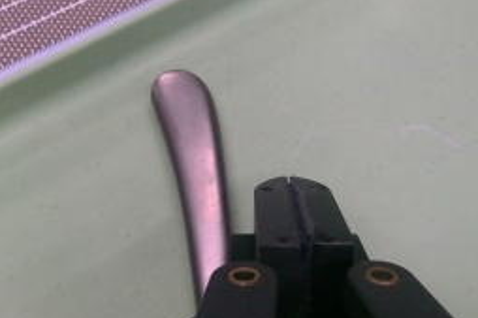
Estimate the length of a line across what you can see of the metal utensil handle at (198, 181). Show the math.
Actual size ~ 1.4 cm
Opposite edges: (179, 186), (225, 175)
Size in pixels = sqrt((225 - 179)**2 + (186 - 175)**2) = 47 px
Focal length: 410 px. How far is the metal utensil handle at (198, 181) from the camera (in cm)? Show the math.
Depth = focal length * actual size / size in pixels = 410 * 1.4 / 47 = 12.2 cm
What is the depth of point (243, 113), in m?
0.135
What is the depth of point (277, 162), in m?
0.129
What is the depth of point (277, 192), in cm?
9.7
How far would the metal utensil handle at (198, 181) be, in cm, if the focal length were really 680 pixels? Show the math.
Depth = focal length * actual size / size in pixels = 680 * 1.4 / 47 = 20.3 cm
